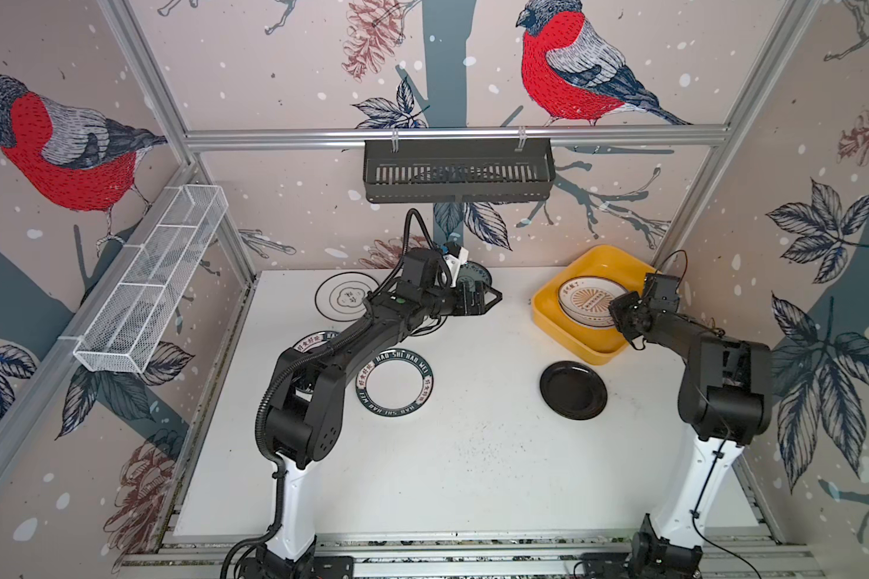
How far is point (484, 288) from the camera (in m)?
0.815
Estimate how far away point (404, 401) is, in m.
0.963
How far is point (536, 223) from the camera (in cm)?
115.7
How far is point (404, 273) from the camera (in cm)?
74.7
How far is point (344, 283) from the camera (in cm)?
119.9
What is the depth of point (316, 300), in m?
1.147
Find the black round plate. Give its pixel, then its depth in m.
(570, 388), 0.968 m
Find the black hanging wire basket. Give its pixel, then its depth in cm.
(427, 171), 107.8 cm
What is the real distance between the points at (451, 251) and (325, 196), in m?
0.422
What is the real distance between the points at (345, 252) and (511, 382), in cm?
59.1
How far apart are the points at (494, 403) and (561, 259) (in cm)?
51.8
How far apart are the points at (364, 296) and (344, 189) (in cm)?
28.4
